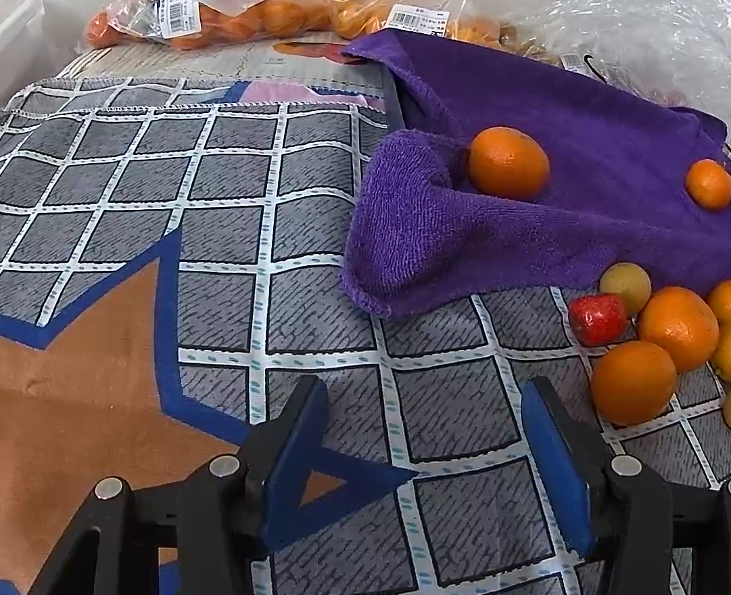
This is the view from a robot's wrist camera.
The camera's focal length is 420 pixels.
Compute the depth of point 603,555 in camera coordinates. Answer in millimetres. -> The depth is 57 millimetres.
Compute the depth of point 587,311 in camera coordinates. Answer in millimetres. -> The depth is 143 millimetres.
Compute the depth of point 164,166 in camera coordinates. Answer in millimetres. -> The depth is 183 millimetres.
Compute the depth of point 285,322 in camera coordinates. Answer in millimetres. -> The depth is 137 millimetres.
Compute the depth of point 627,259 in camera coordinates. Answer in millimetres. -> The depth is 156 millimetres.
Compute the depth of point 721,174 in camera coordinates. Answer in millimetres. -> The depth is 222 millimetres.
